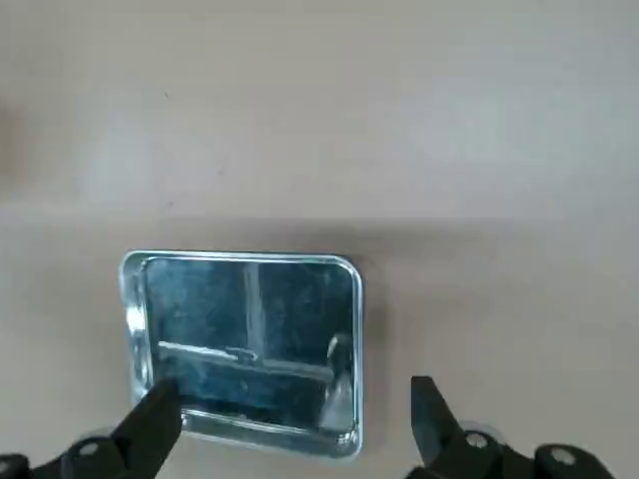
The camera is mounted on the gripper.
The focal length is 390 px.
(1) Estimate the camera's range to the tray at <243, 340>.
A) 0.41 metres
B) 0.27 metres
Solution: A
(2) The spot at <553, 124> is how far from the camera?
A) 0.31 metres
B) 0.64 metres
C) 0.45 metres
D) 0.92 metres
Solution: A
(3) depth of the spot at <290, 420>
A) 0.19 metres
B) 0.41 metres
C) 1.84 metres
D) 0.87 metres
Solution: B
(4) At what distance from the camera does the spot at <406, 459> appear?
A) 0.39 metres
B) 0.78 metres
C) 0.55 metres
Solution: A
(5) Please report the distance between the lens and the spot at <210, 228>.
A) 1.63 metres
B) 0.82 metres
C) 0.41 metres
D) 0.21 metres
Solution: C
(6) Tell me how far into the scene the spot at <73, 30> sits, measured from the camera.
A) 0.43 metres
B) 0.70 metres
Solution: A
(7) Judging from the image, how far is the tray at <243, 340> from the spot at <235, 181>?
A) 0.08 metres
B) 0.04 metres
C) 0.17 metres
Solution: C
